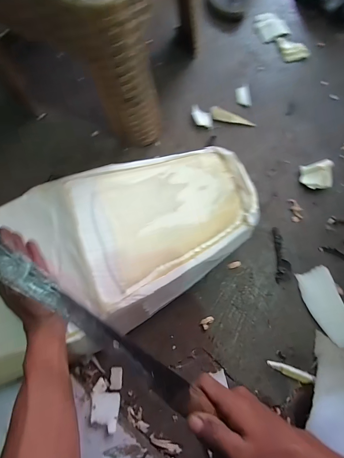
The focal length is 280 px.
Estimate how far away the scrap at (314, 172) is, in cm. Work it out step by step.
Endpoints: (298, 176), (333, 176)
Physical size ≈ 7.0 cm
Apparent size = 333 - 298 = 35 px
Depth = focal length * physical size / apparent size = 280 * 7.0 / 35 = 56.0 cm
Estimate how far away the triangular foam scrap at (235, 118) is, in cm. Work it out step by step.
Endpoints: (209, 112), (256, 125)
Physical size ≈ 10.5 cm
Apparent size = sqrt((256 - 209)^2 + (125 - 112)^2) = 49 px
Depth = focal length * physical size / apparent size = 280 * 10.5 / 49 = 60.0 cm
